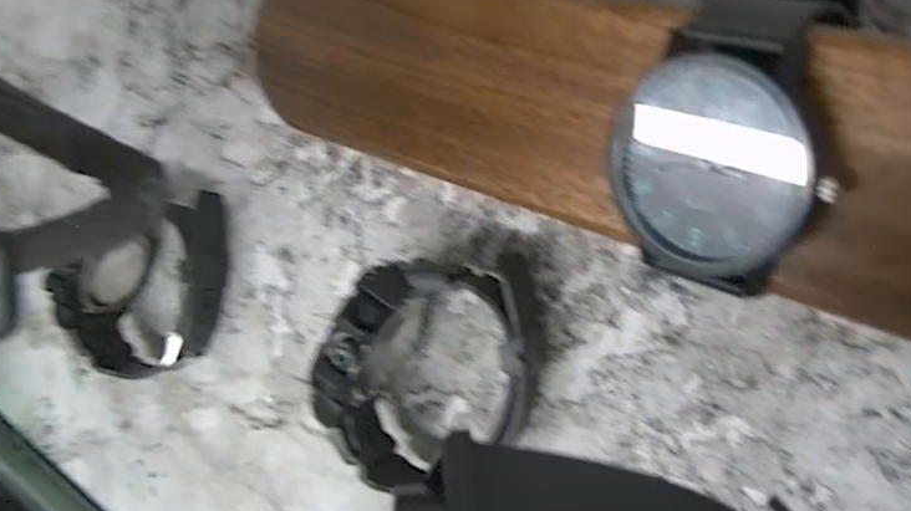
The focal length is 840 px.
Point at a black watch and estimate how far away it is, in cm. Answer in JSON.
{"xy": [721, 185], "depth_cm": 16.1}
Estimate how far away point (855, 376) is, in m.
0.222
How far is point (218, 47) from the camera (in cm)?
39.7
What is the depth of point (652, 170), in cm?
17.0
